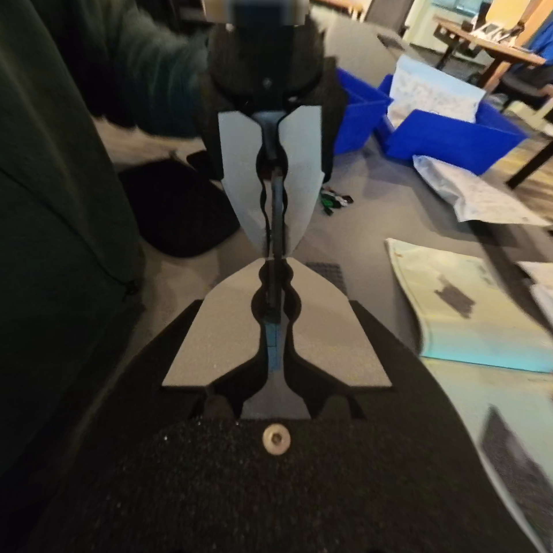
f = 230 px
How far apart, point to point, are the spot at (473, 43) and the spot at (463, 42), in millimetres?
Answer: 151 millimetres
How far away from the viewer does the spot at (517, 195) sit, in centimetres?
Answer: 225.5 centimetres
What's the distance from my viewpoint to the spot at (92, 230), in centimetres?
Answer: 18.5 centimetres
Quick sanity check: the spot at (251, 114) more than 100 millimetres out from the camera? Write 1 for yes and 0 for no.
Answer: 1
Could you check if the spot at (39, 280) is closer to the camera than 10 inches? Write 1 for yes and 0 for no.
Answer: 1
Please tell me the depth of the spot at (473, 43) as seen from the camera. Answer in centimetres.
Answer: 227.0 centimetres
